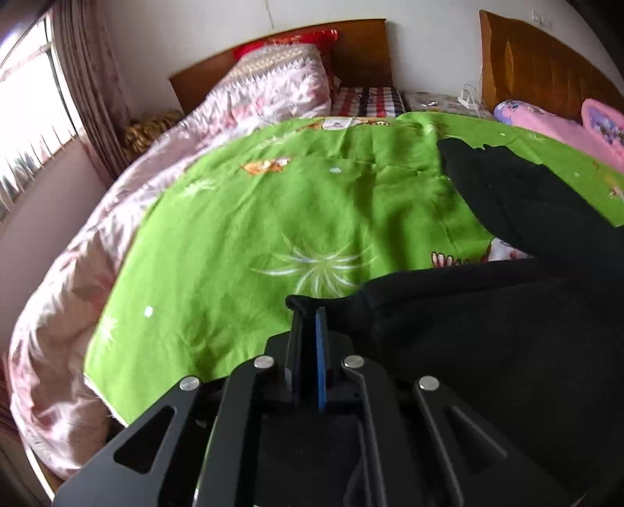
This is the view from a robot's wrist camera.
Please tell me the depth of the spot at (466, 359) as seen from the camera. Answer in cm. Looking through the camera, the spot at (466, 359) is about 9.1 centimetres away.
I want to know how far the green sheet at pixel (242, 218) is from the spot at (249, 257). Answer in cm. The distance of the green sheet at pixel (242, 218) from the spot at (249, 257) is about 3.9 centimetres.
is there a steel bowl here No.
Estimate how far from the lens the spot at (440, 180) is. Answer in cm. Looking through the camera, the spot at (440, 180) is about 18.1 centimetres away.
